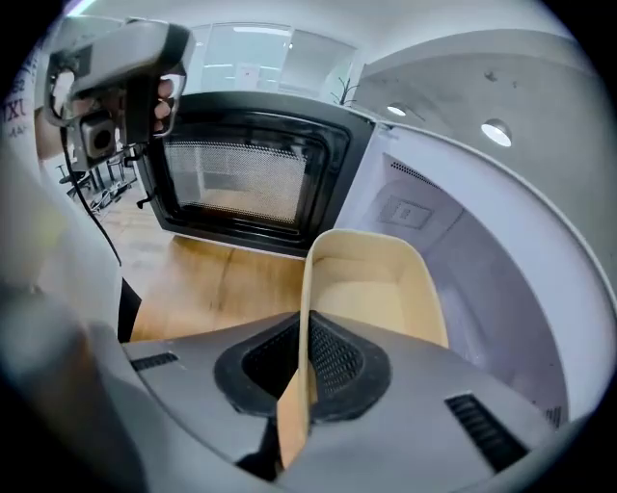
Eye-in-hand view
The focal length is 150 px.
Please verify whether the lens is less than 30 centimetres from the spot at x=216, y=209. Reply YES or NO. YES
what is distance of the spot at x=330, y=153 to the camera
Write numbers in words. Fifteen centimetres
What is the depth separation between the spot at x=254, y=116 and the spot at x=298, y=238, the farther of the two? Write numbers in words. Twelve centimetres
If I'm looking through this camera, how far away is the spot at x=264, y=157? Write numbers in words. Sixteen centimetres
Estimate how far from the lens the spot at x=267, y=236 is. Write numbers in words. Twenty-three centimetres
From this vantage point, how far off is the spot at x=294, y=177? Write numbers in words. Eighteen centimetres
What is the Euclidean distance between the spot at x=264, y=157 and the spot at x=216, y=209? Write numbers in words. Twelve centimetres
